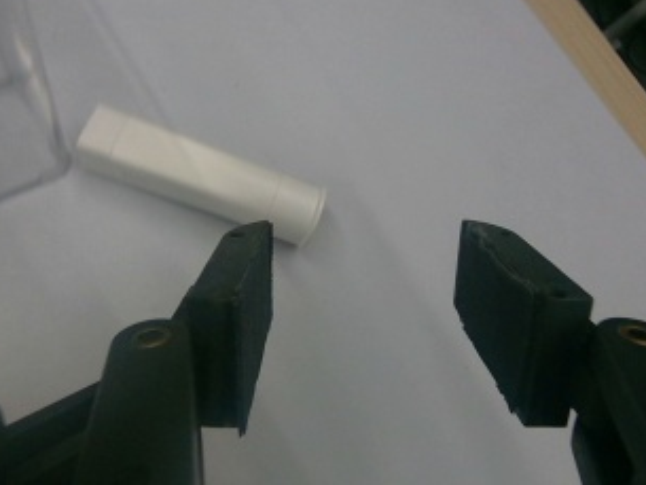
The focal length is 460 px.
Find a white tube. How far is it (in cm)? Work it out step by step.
Position in the image: (134, 151)
Edges: (83, 132), (317, 220)
Apparent size = √((317 - 83)² + (220 - 132)²) = 250 px
Actual size ≈ 8.6 cm
Distance = focal length × actual size / apparent size = 460 × 8.6 / 250 = 15.8 cm
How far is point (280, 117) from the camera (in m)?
0.208
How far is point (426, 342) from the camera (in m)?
0.198
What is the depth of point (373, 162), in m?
0.218
